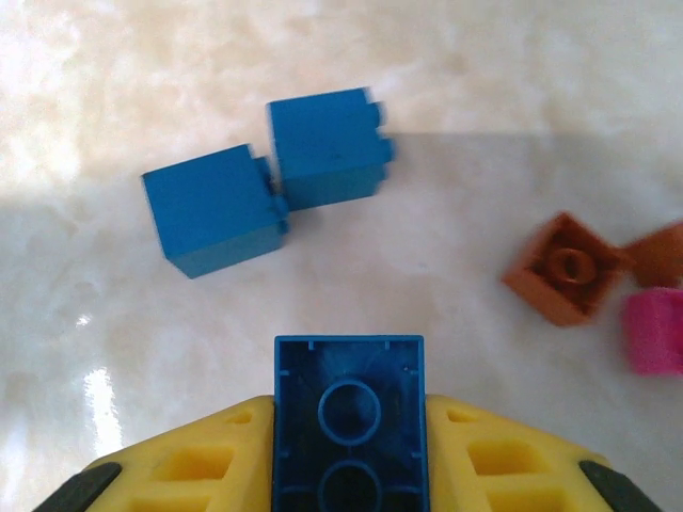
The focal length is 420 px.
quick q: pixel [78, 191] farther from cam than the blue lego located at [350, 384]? Yes.
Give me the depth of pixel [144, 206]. Seen from the camera, pixel [144, 206] lies at a depth of 0.171 m.
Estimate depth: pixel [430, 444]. Looking through the camera, pixel [430, 444] is about 0.081 m away.
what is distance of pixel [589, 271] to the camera The depth of pixel [589, 271] is 0.158 m.
